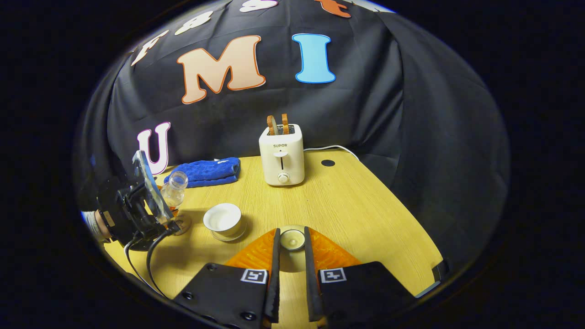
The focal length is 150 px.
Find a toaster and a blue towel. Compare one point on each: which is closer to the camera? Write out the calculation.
Toaster: pixel (281, 146), depth ≈ 38.1 cm
Blue towel: pixel (208, 172), depth ≈ 49.9 cm
Depths: 38.1 < 49.9
Answer: toaster
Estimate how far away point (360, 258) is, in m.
0.203
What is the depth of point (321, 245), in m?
0.107
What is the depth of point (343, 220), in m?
0.303
